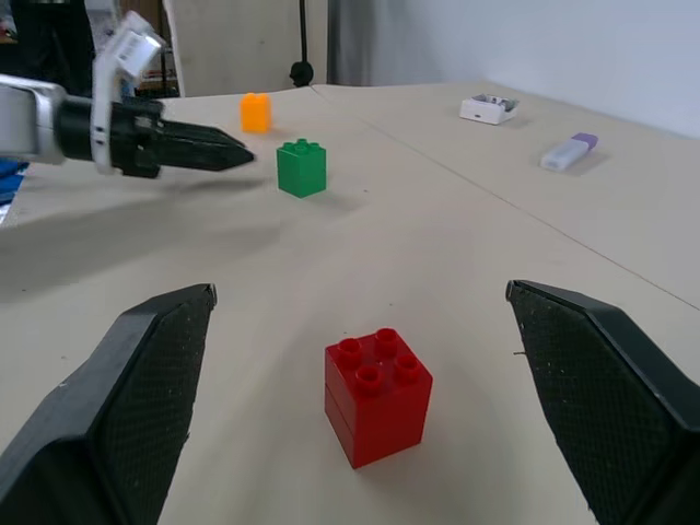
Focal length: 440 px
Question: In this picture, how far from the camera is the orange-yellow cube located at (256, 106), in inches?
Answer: roughly 21.1 inches

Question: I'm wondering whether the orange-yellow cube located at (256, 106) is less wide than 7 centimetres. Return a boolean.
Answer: true

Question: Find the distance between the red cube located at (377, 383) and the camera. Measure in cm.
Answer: roughly 15.3 centimetres

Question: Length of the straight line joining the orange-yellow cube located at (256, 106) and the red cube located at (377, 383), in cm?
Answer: roughly 46.3 centimetres

